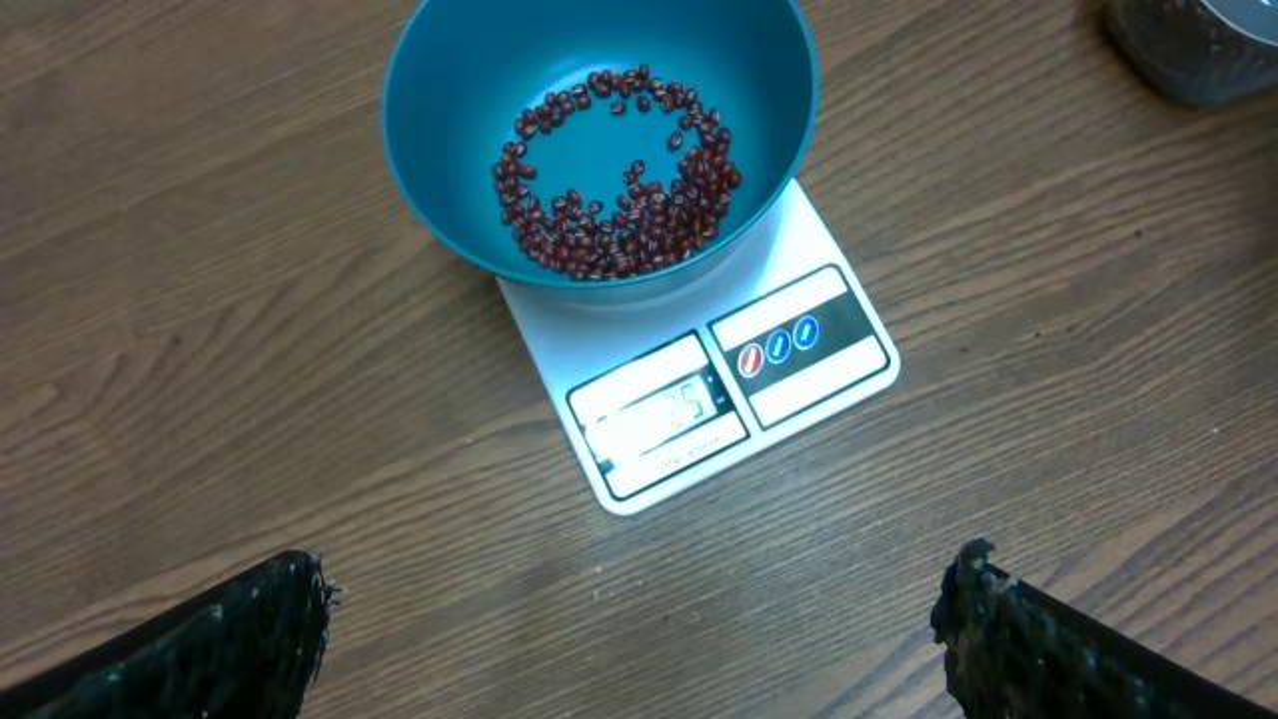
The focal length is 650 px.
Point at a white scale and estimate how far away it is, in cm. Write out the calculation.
Position in the image: (689, 376)
Edges: (553, 405), (846, 258)
Apparent size = sqrt((846 - 553)^2 + (405 - 258)^2) = 328 px
Actual size: about 15.2 cm
Distance = focal length * actual size / apparent size = 650 * 15.2 / 328 = 30.1 cm
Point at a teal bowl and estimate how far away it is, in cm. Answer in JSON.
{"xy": [490, 52], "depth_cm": 28.8}
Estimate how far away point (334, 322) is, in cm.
33.8
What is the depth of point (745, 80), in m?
0.290
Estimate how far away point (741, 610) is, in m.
0.286
